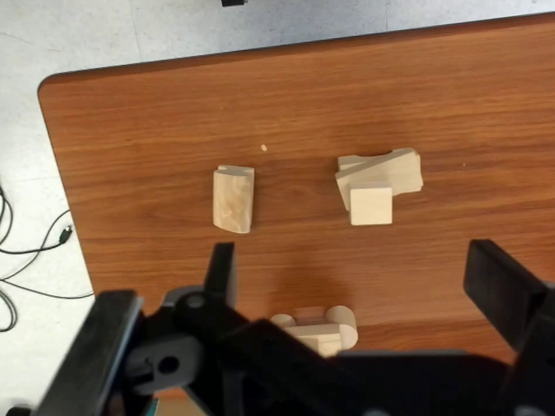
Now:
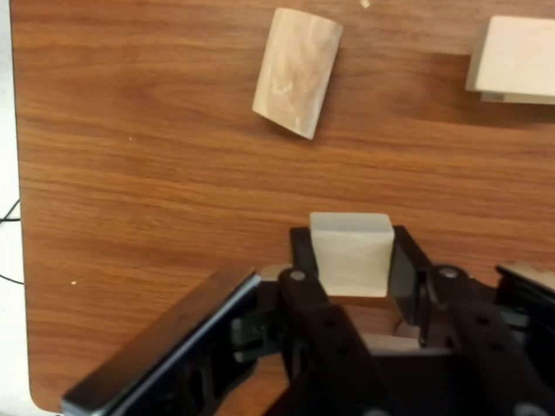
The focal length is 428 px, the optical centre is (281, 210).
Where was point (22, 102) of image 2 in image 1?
[82, 231]
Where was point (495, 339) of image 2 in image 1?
on the gripper
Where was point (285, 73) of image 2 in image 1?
[226, 206]
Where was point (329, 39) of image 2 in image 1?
[245, 185]
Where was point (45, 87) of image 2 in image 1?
[94, 221]
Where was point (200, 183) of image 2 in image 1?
[195, 257]
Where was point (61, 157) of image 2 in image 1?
[111, 257]
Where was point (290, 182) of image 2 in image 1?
[246, 248]
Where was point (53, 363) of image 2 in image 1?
hidden
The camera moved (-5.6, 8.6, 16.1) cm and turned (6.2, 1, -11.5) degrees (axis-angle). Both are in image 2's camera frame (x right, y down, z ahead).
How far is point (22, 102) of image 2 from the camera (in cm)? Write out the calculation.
Match in image 1: (82, 231)
Lens distortion: small
Corrected for the turn = (82, 231) rotated by (-6.2, -1, 11.5) degrees = (67, 236)
Shift in y = 236 - 102 = 134 px
Pixels from centre = 236 - 210 = 26 px
Depth = (focal length * move down - pixels from centre * move ahead) / shift = (428 * 8.6 - 26 * 16.1) / 134 = (3680.8 - 418.6) / 134 = 3262.2 / 134 = 24.3 cm
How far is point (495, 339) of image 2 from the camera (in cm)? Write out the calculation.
Match in image 1: it moves with the camera, so can't triangulate
Depth: about 9.2 cm
